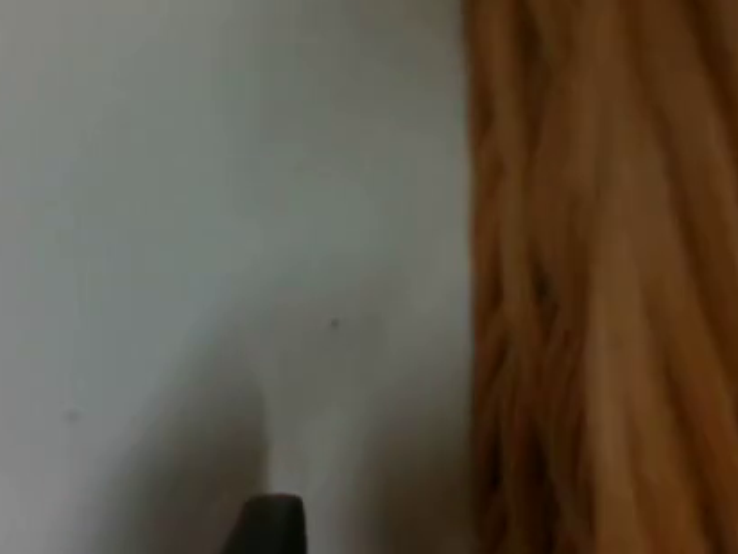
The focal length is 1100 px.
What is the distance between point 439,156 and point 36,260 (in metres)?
0.047

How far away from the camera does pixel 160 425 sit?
11.8cm

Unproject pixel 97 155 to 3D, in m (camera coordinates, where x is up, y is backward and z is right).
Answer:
(0.012, -0.108, -0.027)

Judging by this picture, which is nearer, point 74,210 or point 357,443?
point 74,210

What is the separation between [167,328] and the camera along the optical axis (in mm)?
116

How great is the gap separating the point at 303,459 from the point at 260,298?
0.021 metres

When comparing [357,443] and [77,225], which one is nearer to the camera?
[77,225]

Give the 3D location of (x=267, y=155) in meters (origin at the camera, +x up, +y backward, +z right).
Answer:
(0.013, -0.116, -0.011)

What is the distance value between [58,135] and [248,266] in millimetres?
25

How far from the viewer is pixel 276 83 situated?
0.115 metres

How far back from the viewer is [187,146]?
0.367ft

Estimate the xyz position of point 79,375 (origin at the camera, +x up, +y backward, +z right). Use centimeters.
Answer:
(-1.0, -11.2, -3.0)

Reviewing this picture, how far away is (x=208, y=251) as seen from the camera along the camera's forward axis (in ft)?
0.380

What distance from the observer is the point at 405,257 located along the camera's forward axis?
0.128m

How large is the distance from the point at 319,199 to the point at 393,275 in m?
0.014

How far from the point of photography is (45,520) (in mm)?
114

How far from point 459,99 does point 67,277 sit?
4.8cm

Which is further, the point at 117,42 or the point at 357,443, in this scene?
the point at 357,443

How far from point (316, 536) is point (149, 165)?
4.9 centimetres

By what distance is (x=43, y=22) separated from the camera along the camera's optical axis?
10.2cm

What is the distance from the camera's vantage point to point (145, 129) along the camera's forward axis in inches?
4.31
